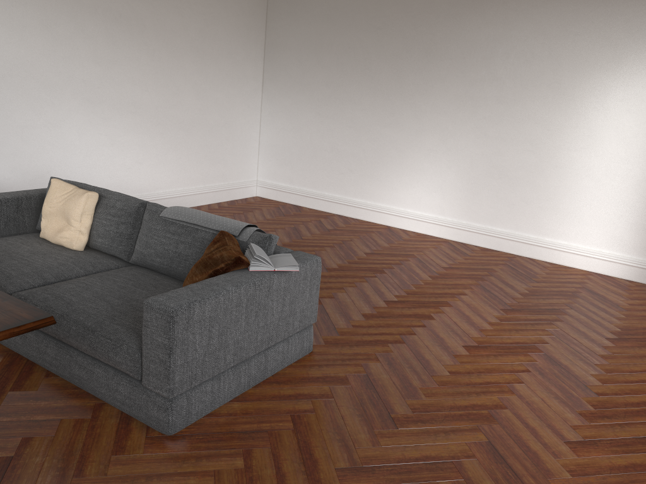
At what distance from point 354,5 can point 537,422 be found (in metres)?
5.71

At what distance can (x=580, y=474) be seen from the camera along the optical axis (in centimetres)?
266

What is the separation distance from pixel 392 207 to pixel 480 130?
1473mm

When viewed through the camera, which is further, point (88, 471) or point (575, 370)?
point (575, 370)

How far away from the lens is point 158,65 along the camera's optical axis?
640 centimetres

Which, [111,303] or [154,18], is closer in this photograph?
[111,303]

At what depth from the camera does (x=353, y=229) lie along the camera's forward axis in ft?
22.9

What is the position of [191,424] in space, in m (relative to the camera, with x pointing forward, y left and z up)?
(2.75, 0.65, -0.84)

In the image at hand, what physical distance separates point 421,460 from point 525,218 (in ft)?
14.4

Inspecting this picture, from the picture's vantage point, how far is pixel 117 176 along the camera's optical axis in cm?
629

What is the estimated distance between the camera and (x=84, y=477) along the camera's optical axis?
2.33m

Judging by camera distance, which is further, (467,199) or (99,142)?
(467,199)

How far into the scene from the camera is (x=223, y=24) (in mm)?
7114

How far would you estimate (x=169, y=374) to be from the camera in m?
2.56

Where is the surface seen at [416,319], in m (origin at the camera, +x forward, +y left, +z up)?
(4.31, -0.72, -0.51)

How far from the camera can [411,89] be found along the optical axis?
269 inches

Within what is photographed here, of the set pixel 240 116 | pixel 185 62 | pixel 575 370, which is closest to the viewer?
pixel 575 370

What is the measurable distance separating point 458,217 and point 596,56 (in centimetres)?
223

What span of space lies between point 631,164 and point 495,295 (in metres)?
2.17

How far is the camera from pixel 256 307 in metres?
3.00

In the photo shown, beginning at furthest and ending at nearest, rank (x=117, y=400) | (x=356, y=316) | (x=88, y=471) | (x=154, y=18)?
(x=154, y=18)
(x=356, y=316)
(x=117, y=400)
(x=88, y=471)

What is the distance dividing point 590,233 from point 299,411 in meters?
4.46

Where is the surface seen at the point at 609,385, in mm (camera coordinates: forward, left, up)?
(3561, -1821, -836)
